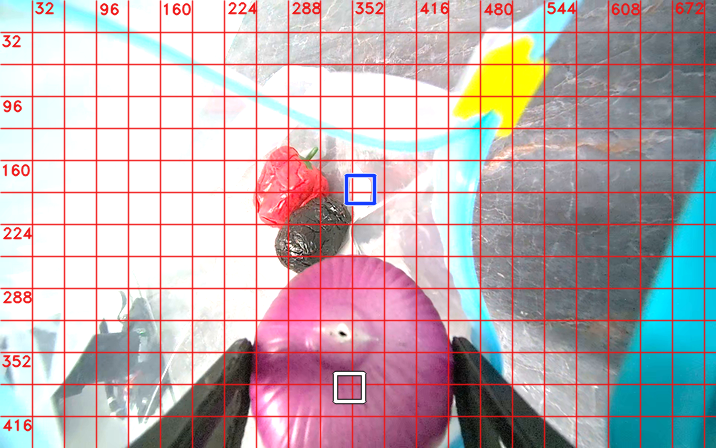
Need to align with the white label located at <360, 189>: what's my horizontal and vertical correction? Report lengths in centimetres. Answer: Adjust 1.1 cm to the right and 0.1 cm up.
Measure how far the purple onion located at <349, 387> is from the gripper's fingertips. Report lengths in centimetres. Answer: Close to 2.1 cm.
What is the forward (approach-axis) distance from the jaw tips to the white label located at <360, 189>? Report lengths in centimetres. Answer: 15.6 cm from the fingertips.
